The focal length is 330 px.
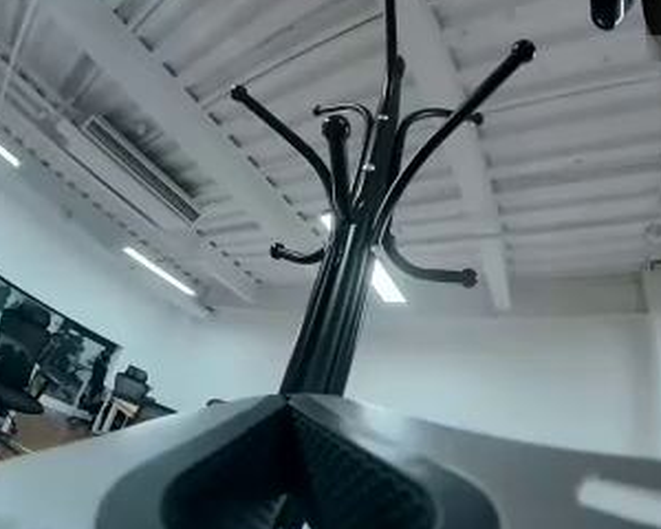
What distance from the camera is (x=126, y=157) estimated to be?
2.56m

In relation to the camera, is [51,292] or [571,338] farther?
[51,292]

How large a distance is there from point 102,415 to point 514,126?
5.07 m

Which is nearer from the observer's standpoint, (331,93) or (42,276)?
(331,93)

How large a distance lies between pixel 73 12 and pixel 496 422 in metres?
4.54

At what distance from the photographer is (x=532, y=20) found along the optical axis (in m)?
1.29

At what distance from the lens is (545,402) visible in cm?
265.4

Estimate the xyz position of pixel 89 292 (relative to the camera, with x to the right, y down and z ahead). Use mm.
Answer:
(-3393, 463, 3993)

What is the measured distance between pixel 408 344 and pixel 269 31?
3.13 metres

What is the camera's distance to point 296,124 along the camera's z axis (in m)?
2.24

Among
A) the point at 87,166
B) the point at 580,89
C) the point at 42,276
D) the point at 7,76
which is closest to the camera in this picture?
the point at 580,89

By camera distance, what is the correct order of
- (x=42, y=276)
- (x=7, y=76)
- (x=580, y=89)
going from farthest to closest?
(x=42, y=276) > (x=7, y=76) > (x=580, y=89)

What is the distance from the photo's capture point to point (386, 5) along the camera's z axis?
1.240 ft

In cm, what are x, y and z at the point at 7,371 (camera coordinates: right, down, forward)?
(-251.6, 93.8, 188.8)

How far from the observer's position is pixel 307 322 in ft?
0.93

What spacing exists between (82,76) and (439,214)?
331.7 centimetres

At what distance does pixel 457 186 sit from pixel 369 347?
205.2 cm

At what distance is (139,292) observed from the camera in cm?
456.7

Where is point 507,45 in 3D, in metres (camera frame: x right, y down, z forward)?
(0.958, -1.105, 1.438)

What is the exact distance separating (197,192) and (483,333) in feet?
10.75

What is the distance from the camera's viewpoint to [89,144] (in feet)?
7.89

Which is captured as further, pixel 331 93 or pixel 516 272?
pixel 516 272

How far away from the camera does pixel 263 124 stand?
2.30 m
